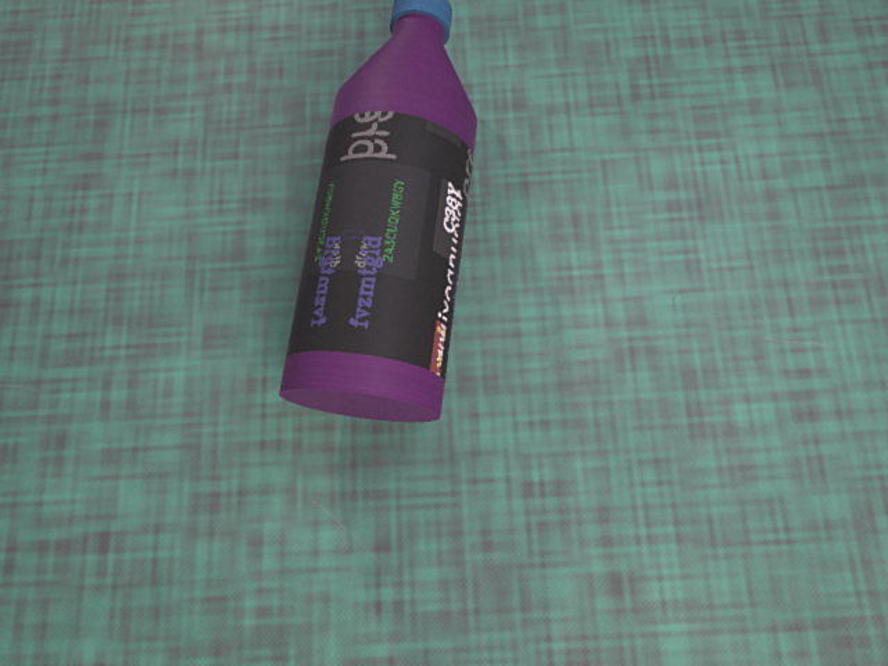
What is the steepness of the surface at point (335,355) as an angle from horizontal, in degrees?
12

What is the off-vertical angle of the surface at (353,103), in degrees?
56

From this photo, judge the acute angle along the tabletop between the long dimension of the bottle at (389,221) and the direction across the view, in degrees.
83

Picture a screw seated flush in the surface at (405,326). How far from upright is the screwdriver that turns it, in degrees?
32

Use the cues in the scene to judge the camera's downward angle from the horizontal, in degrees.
74

